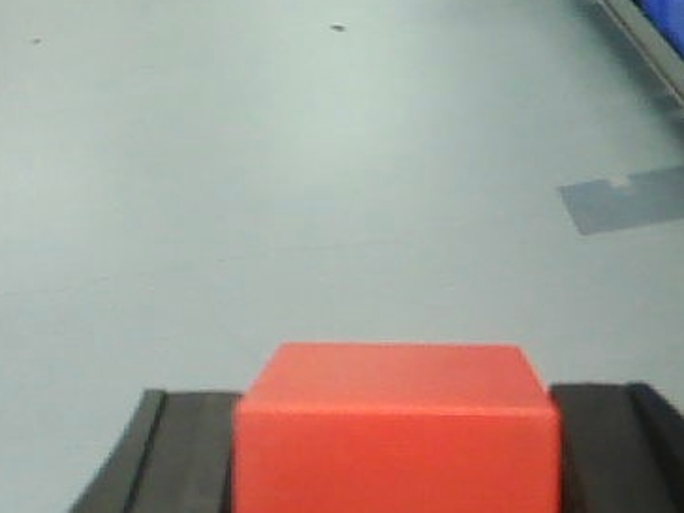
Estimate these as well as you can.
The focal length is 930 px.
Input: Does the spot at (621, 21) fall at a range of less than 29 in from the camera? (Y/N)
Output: N
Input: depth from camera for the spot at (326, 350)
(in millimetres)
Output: 123 mm
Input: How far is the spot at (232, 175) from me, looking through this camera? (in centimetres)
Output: 175 cm
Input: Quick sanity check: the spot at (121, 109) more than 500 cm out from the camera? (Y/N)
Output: N
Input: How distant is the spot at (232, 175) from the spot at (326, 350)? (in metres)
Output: 1.65 m
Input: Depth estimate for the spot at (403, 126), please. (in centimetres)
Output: 177 cm
